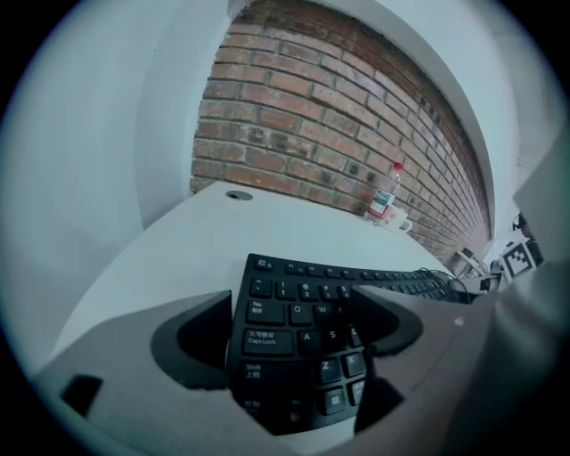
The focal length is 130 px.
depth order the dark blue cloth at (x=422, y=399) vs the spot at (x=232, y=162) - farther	no dark blue cloth visible
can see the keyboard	yes
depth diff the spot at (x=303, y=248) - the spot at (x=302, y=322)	11.4 cm
